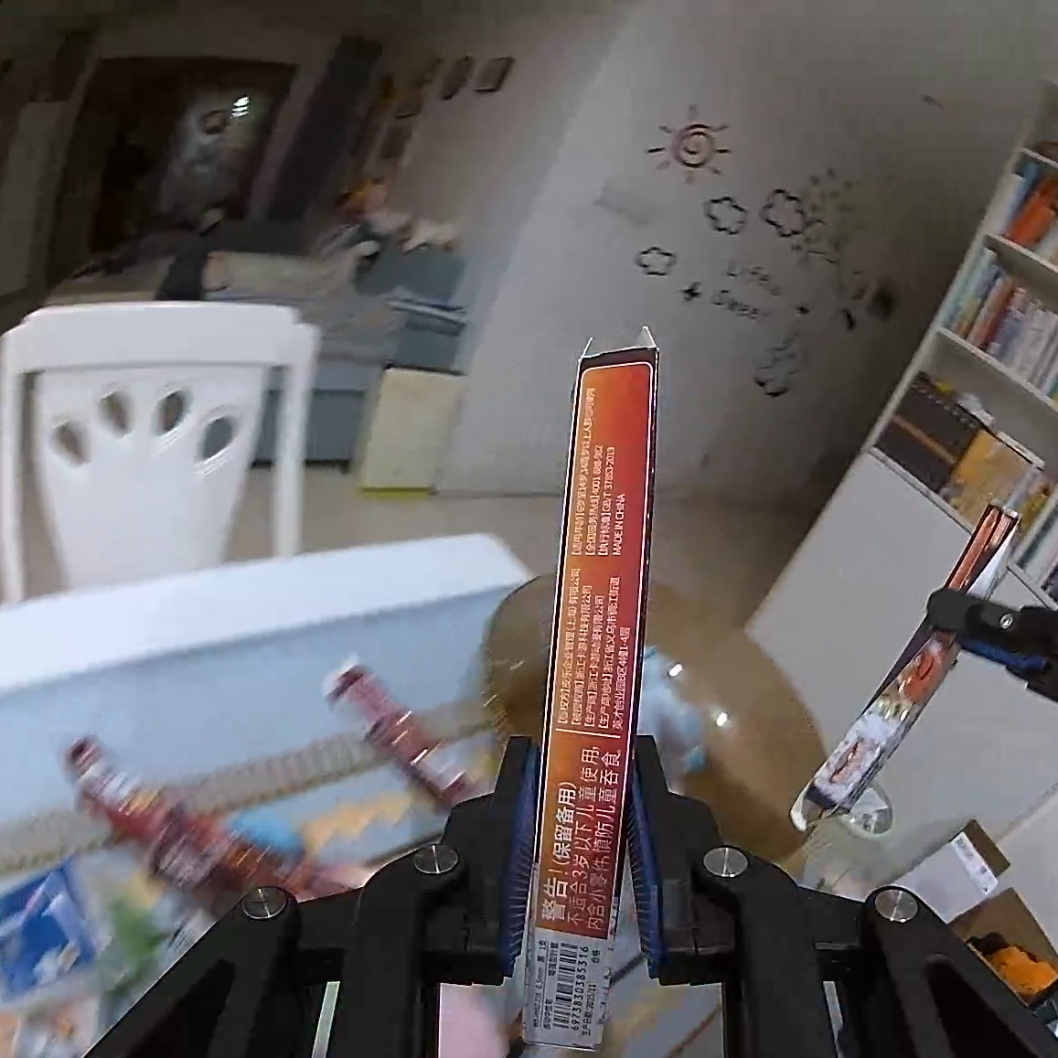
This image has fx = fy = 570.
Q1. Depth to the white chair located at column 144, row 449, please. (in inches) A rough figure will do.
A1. The white chair located at column 144, row 449 sits 17 inches from the camera.

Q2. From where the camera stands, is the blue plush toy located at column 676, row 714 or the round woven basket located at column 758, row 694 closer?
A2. Of the round woven basket located at column 758, row 694 and the blue plush toy located at column 676, row 714, the one nearer the lens is the blue plush toy.

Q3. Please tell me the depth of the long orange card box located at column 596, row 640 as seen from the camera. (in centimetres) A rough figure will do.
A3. The distance between the lens and the long orange card box located at column 596, row 640 is 11 centimetres.

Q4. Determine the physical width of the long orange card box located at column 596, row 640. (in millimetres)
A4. The physical width of the long orange card box located at column 596, row 640 comes out to 18 millimetres.

